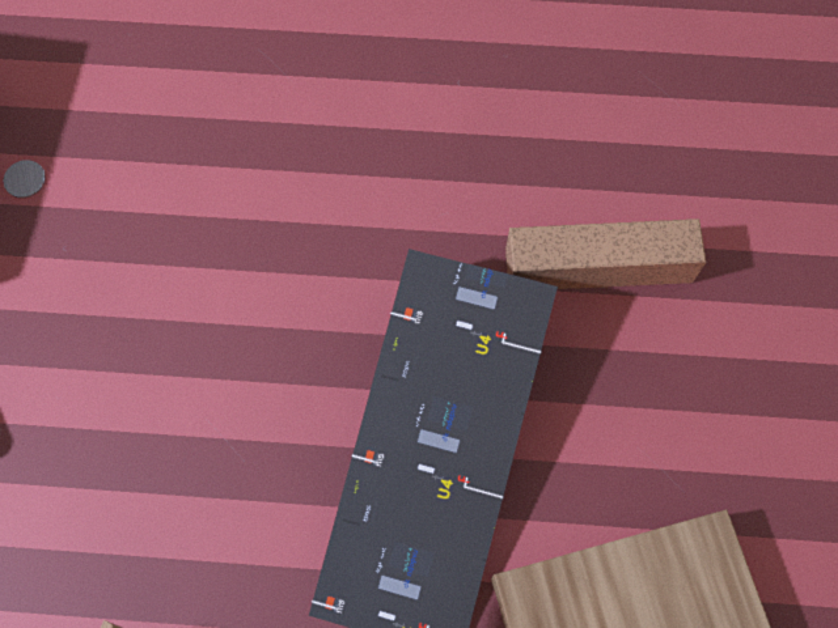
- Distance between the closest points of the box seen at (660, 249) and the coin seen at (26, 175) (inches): 9.8
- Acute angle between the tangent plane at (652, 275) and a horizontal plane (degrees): 90
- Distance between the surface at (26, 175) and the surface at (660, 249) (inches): 13.2
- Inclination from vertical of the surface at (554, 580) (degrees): 90
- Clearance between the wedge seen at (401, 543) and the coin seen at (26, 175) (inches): 8.0
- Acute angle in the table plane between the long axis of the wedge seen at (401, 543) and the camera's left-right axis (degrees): 74
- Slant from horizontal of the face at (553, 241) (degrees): 0
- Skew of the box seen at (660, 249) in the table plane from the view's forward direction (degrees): 89
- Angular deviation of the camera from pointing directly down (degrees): 20
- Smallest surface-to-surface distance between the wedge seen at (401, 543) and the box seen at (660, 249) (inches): 0.3
